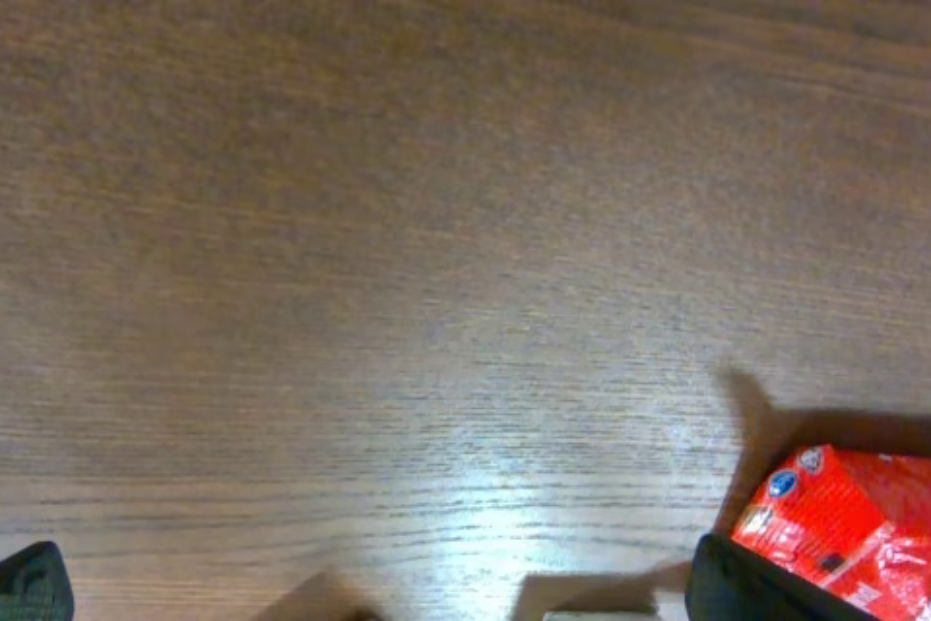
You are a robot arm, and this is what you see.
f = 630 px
Lateral offset, tool tip to the red snack bag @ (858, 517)? Round it. Don't use digits.
sixteen centimetres to the right
How far is it, along the gripper's heading, from the fingertips to the red snack bag? Round it. Don't use digits.
nine centimetres
